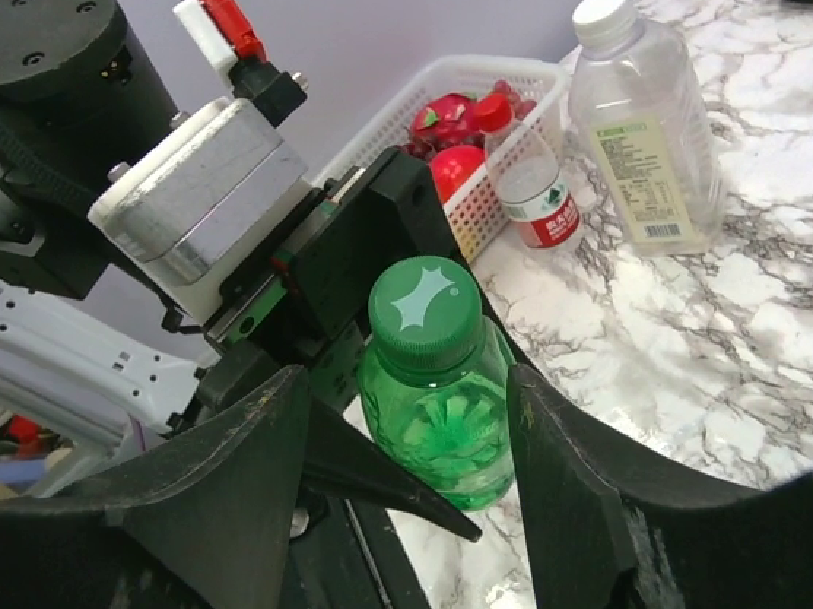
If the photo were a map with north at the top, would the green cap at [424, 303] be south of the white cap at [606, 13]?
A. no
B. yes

B

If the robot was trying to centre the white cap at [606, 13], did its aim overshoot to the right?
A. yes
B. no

B

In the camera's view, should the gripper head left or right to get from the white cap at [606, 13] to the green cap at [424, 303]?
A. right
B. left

B

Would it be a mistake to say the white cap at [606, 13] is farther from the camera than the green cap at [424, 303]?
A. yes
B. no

B

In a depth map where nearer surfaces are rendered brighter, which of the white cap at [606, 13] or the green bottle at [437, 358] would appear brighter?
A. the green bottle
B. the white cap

A

